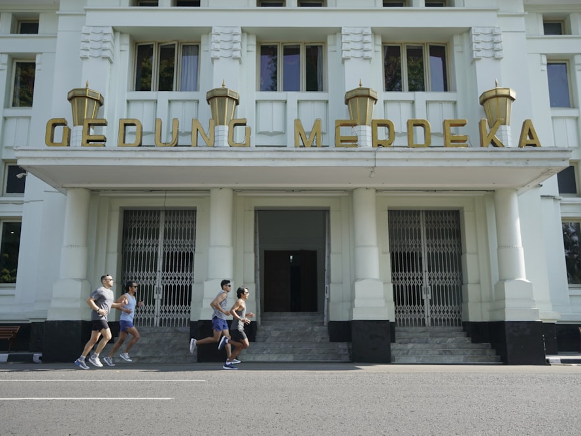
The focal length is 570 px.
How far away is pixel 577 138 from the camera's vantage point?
16480 mm

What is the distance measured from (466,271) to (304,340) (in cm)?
453

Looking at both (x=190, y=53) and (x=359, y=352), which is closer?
(x=359, y=352)

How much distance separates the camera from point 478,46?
591 inches

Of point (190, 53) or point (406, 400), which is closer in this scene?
point (406, 400)

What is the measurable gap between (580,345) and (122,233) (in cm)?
1245

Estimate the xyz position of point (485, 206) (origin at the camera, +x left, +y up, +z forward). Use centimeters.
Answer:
(-501, 30, 1472)

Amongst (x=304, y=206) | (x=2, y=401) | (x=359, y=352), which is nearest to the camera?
(x=2, y=401)

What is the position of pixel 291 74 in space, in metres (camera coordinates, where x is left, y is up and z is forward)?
(-0.02, 3.97, 15.85)

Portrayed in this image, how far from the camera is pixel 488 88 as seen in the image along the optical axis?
14.8 meters

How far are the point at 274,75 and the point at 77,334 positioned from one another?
8411 mm

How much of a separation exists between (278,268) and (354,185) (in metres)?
7.97

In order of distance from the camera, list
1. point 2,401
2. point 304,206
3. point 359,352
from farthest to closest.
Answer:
point 304,206 > point 359,352 > point 2,401

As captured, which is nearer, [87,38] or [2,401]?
[2,401]

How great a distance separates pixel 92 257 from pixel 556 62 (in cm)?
1441

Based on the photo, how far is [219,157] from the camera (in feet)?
40.2

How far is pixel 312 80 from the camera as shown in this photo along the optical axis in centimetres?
1573

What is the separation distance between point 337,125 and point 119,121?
504 centimetres

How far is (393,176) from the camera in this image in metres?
13.2

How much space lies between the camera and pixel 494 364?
12.8m

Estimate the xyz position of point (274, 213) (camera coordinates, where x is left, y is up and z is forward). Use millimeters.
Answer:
(594, 166, 20778)

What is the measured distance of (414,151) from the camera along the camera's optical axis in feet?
39.9

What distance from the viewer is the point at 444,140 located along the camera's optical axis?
12.9 metres
